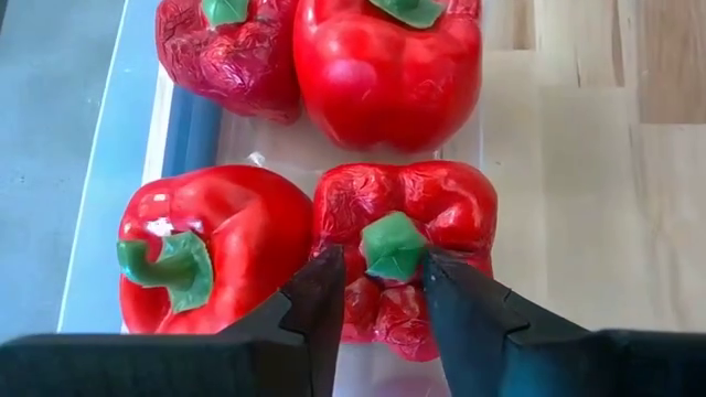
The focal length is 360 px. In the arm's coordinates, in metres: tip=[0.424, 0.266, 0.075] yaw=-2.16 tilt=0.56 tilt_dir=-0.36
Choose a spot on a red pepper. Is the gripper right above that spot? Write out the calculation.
Red pepper: at (403, 248)
Where the gripper would land: (388, 263)
Offset right in the picture: about 0.004 m
Offset up in the picture: about 0.004 m
Picture right, in the arm's axes = (cos(yaw), sin(yaw)) = (cos(-2.16), sin(-2.16)) = (-0.556, -0.831)
Picture up, in the arm's axes = (-sin(yaw), cos(yaw)) = (0.831, -0.556)
Move = offset right * picture right + offset up * picture up = 0.004 * (-0.556, -0.831) + 0.004 * (0.831, -0.556) = (0.001, -0.006) m
New position = tip + move = (0.424, 0.266) + (0.001, -0.006) = (0.425, 0.260) m
Length of the move = sqrt(0.001^2 + (-0.006)^2) = 0.006 m
Lined up (within 0.02 m)? 0.006 < 0.02, so yes
